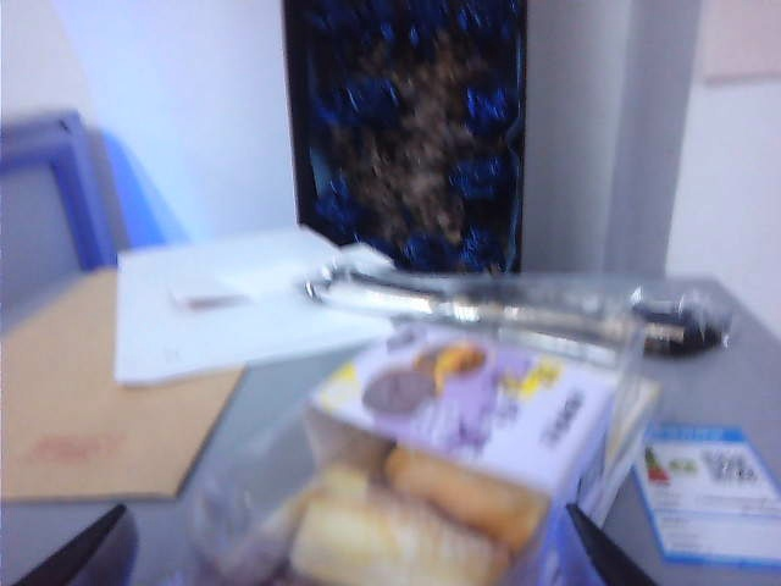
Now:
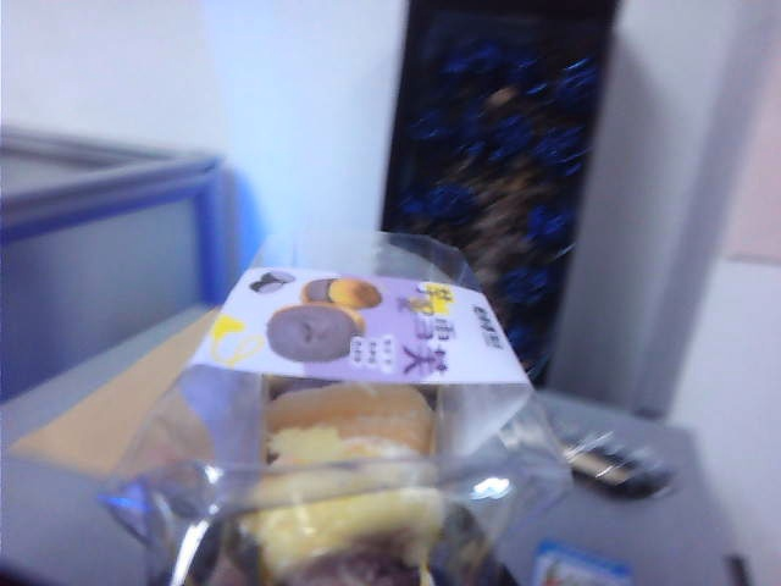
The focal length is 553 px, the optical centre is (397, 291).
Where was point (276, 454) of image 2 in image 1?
moved
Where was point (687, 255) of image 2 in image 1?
[641, 111]
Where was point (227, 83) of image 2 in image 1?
[64, 21]
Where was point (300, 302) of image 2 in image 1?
moved
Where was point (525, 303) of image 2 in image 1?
[479, 200]
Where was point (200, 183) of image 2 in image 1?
[57, 146]
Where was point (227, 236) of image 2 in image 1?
[106, 210]
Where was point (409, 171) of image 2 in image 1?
[312, 73]
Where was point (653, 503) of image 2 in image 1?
[722, 354]
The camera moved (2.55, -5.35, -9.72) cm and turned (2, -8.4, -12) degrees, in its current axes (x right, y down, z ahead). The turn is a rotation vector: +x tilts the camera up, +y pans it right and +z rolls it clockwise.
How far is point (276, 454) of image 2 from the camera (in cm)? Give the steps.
In image 1: it moved, so can't triangulate
Estimated depth: about 8.9 cm
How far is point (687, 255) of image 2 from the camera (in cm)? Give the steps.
In image 1: (641, 111)
Lens distortion: small
With the camera's turn undone = (641, 111) rotated by (-2, 8.4, 12) degrees = (776, 185)
Disparity in x = 776 - 687 = 89 px
Pixels from centre = 776 - 397 = 379 px
Depth = (focal length * move right - pixels from centre * move ahead) / disparity = (553 * 2.55 - 379 * (-9.72)) / 89 = (1410.15 - (-3683.88)) / 89 = 5094.03 / 89 = 57.2 cm
